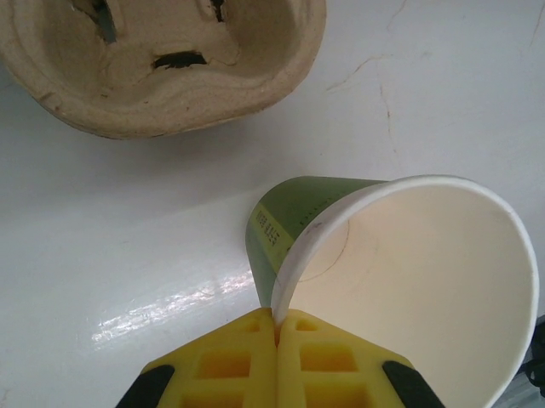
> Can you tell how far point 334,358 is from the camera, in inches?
2.8 inches
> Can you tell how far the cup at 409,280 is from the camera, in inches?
5.7 inches
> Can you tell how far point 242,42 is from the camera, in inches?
5.8 inches
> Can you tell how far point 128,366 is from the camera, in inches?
7.4 inches
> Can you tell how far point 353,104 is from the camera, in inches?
7.9 inches
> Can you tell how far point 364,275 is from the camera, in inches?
6.5 inches
